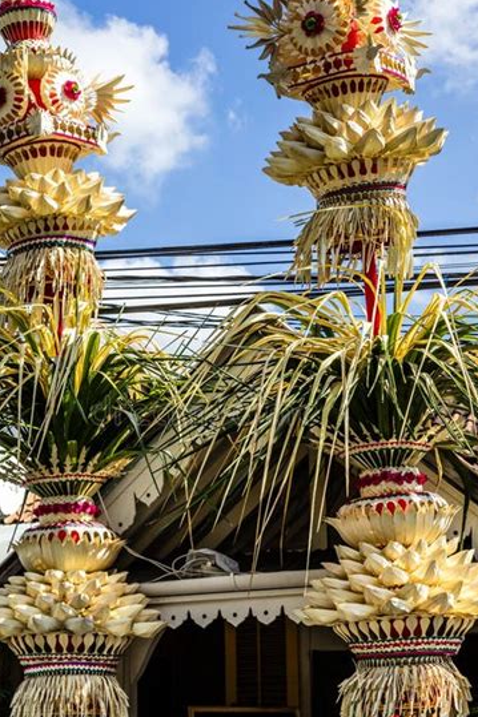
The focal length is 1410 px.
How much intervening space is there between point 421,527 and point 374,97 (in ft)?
9.71

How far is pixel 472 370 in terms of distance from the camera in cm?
776

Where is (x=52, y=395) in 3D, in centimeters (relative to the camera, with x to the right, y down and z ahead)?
(-110, 22, 828)

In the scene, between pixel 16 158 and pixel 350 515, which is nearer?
pixel 350 515

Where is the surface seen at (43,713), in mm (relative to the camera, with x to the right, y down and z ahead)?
(-1153, 2094, 8195)

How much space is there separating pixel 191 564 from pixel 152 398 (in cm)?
108

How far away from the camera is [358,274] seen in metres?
8.22

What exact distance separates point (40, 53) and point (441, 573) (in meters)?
4.83

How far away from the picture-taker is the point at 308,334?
7.80m

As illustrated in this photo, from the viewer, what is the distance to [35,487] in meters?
8.73

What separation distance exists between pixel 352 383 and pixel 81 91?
3809mm

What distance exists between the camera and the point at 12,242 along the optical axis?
9734mm

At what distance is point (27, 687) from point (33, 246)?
3.01 metres

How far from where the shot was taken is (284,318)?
26.5ft

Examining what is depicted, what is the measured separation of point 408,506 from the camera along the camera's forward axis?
7593 millimetres

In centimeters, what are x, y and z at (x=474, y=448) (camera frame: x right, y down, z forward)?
(134, 52, 802)

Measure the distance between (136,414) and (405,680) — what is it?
2391mm

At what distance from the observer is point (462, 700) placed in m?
7.41

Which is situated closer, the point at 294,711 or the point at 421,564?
the point at 421,564

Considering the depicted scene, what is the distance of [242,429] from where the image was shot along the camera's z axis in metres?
8.34

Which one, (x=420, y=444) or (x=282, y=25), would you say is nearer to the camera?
(x=420, y=444)
